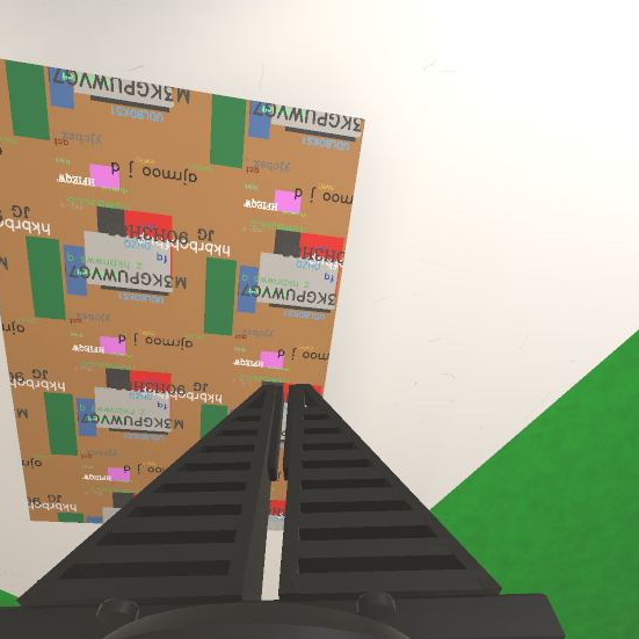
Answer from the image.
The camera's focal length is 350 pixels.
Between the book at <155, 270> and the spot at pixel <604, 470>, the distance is 152.6 cm.
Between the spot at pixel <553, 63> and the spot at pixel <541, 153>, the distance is 4.1 cm.
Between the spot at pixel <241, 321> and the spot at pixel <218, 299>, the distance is 1.5 cm.
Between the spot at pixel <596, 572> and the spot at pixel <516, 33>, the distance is 184.4 cm.
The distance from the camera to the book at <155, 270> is 16.0 cm.
